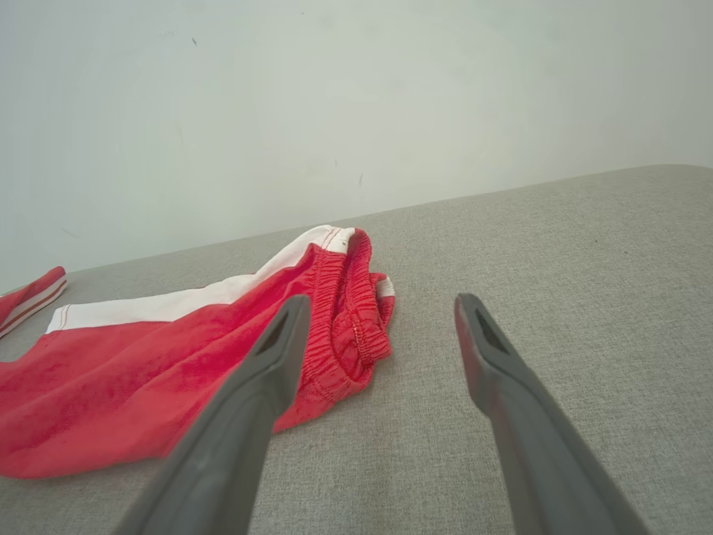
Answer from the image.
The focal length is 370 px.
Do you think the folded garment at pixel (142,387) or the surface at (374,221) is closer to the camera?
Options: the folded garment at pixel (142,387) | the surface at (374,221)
the folded garment at pixel (142,387)
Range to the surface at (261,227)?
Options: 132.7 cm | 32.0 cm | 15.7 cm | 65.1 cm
65.1 cm
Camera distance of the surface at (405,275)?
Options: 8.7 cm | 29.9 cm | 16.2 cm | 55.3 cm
29.9 cm
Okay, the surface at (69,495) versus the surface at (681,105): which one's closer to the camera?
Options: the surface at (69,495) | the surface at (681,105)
the surface at (69,495)
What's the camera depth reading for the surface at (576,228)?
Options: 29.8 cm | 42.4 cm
29.8 cm
